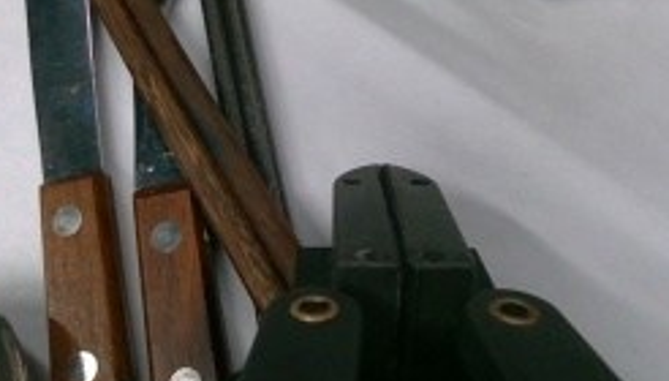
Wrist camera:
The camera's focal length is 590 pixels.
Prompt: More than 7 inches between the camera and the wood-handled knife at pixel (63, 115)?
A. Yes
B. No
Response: B.

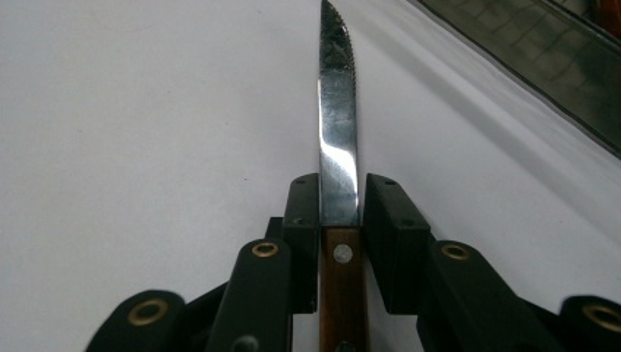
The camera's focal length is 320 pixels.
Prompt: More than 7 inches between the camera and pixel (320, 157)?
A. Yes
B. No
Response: B.

